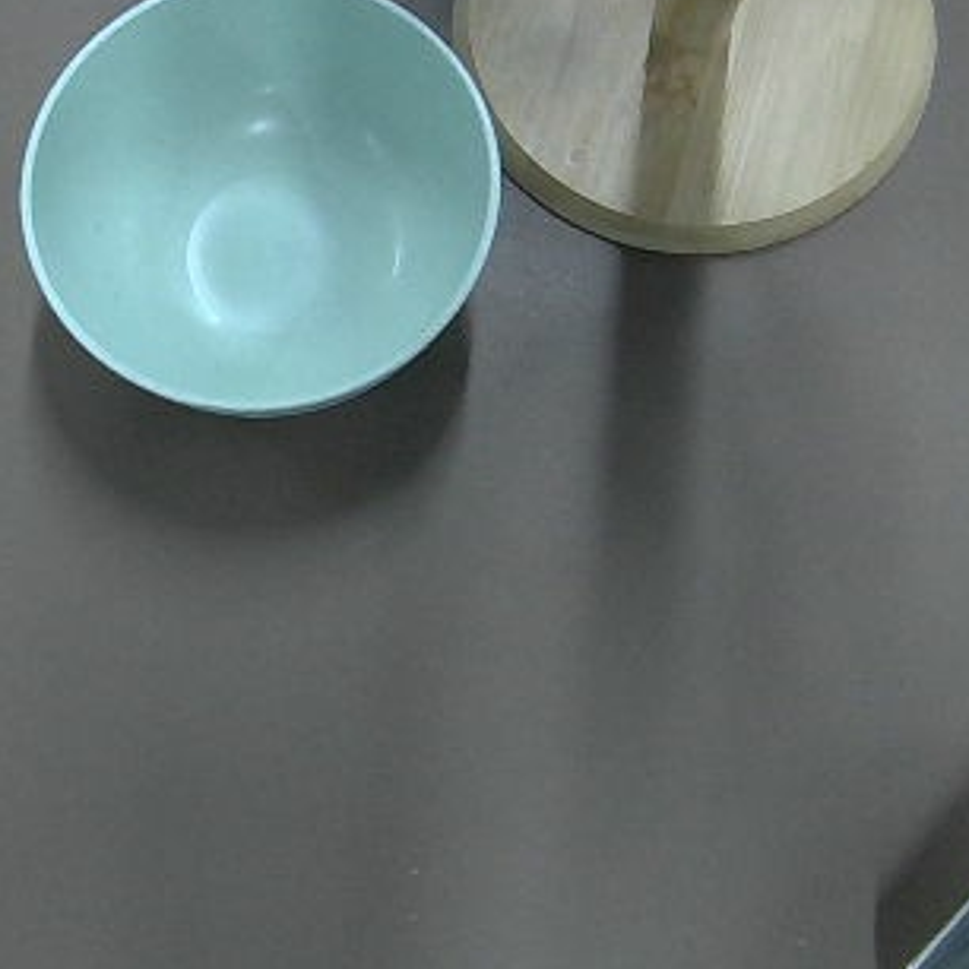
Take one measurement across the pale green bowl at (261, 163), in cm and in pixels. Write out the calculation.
Physical span ≈ 13.2 cm
Edges: (23, 193), (498, 193)
Apparent span = 498 - 23 = 475 px
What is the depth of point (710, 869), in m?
0.401
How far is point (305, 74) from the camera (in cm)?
44.1
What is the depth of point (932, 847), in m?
0.399
